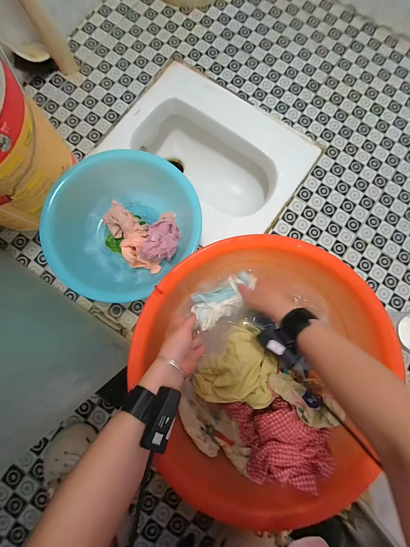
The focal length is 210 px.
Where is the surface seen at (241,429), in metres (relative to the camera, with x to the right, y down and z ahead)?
(0.076, 0.327, 0.442)

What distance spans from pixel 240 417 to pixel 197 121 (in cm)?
77.6

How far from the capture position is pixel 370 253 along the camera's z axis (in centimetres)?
53.0

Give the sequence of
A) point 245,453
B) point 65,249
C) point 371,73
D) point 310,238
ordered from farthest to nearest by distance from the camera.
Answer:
point 371,73 > point 310,238 > point 65,249 > point 245,453

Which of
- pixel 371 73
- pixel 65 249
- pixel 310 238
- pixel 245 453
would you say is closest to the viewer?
pixel 245 453

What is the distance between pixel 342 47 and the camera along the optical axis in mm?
608

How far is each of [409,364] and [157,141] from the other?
921 millimetres

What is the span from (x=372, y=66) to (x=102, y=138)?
0.783 m

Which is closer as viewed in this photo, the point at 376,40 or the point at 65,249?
the point at 65,249

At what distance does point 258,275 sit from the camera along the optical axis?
1.543ft

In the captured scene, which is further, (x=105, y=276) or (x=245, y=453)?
(x=105, y=276)

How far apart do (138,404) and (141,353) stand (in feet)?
0.270

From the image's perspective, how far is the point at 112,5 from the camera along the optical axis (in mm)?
635

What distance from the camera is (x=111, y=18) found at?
2.076 ft

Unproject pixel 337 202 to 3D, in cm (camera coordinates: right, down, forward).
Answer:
(34.7, -18.5, 55.4)

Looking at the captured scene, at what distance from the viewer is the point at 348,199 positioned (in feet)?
1.816

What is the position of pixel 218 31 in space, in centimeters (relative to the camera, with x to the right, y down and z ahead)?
(4.0, -71.4, 62.5)

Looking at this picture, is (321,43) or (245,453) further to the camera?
(321,43)

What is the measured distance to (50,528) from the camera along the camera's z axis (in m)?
0.211

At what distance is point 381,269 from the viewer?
52.6cm

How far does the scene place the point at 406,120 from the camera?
576 millimetres

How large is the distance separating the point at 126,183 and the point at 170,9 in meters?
0.595

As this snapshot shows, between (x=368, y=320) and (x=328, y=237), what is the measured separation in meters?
0.231
